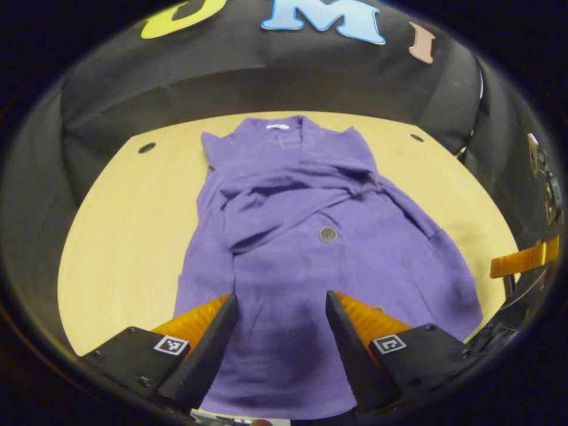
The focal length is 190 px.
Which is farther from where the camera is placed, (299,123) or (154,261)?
(299,123)

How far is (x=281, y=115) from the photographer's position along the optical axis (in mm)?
531

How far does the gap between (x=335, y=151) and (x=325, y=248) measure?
0.197 meters

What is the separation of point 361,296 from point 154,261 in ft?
0.915

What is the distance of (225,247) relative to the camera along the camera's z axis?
21.7cm

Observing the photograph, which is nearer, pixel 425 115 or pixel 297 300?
pixel 297 300

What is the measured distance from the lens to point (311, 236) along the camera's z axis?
24.4 cm

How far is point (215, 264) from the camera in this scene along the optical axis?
20.3 centimetres

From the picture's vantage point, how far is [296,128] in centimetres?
44.2

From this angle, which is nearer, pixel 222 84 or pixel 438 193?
pixel 438 193

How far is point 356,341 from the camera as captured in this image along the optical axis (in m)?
0.071

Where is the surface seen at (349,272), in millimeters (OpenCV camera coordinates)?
(81, 83, 214)

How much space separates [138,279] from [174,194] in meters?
0.183

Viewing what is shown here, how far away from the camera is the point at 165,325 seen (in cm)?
7.7

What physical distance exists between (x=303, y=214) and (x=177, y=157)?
13.61 inches

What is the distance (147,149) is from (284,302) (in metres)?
0.574

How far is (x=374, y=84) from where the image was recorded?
0.446 metres

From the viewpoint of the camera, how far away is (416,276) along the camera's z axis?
0.206m

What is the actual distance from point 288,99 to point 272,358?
70.2 cm

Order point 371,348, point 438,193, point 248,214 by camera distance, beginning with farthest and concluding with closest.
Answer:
point 438,193 > point 248,214 > point 371,348

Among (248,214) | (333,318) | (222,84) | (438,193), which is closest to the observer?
(333,318)

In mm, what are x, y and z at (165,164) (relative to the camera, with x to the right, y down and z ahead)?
(-280, -133, 372)

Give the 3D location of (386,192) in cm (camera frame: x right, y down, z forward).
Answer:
(18.1, -4.2, 29.9)
